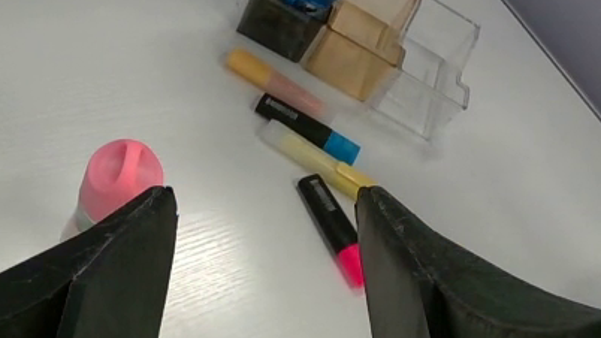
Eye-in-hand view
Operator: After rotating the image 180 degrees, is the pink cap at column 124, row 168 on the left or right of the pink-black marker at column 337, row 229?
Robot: right
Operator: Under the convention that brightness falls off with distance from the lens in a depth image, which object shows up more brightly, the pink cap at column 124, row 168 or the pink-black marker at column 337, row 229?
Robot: the pink cap
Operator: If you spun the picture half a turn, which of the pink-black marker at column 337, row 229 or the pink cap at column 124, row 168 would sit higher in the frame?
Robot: the pink-black marker
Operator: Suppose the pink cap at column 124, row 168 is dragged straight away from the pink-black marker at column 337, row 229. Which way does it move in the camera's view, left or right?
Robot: left
